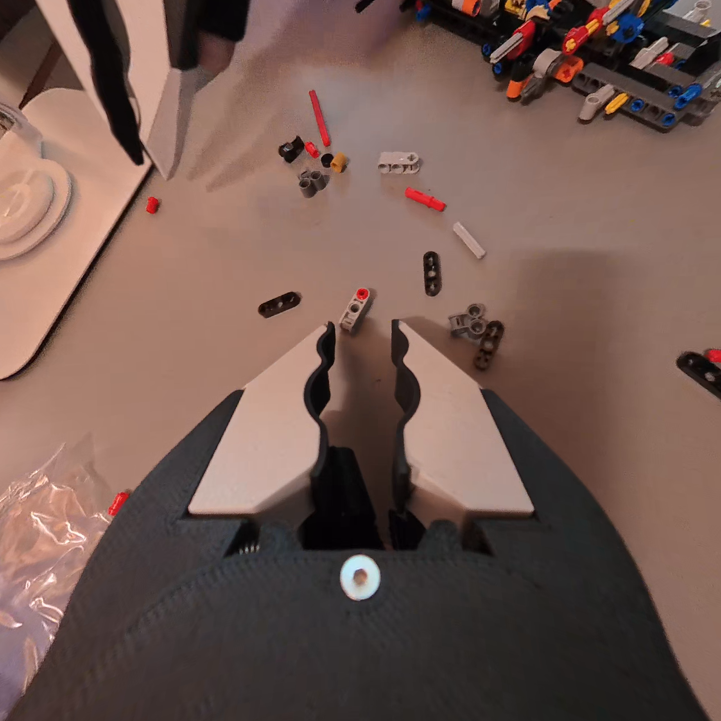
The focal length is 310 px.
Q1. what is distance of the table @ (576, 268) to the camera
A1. That's 148 mm.

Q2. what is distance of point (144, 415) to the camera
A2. That's 175 mm.

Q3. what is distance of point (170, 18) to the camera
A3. That's 121 mm.

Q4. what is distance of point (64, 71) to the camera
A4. That's 282 mm.

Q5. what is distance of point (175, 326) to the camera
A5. That's 186 mm.

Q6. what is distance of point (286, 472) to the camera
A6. That's 70 mm.

